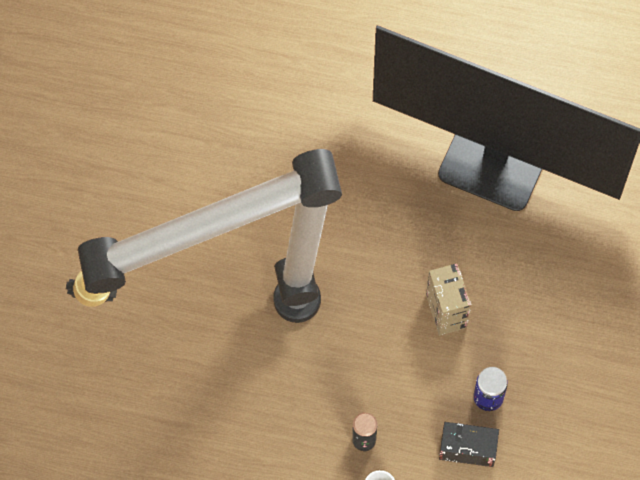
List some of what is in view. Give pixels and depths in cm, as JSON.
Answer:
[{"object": "box", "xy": [469, 444], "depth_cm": 453.7}]

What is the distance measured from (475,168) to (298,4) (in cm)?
59.9

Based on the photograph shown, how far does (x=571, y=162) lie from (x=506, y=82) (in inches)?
12.57

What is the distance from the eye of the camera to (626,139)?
442.3 centimetres

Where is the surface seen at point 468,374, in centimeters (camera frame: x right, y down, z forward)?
(33.3, 30.2, 467.6)

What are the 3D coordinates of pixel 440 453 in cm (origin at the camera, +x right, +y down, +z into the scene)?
(26.3, 46.7, 455.4)

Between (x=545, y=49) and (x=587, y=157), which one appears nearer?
(x=587, y=157)

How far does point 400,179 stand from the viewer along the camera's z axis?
484.5 cm

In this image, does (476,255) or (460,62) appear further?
(476,255)

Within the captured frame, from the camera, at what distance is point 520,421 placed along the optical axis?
4.636 meters

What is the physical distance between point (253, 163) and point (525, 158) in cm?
63.6

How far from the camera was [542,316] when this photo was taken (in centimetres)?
472.4

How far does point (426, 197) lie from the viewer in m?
4.829

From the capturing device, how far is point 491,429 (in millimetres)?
4549

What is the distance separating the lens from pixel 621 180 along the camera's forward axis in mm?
4616

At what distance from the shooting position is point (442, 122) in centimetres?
474.4

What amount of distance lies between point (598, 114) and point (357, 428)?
0.847m
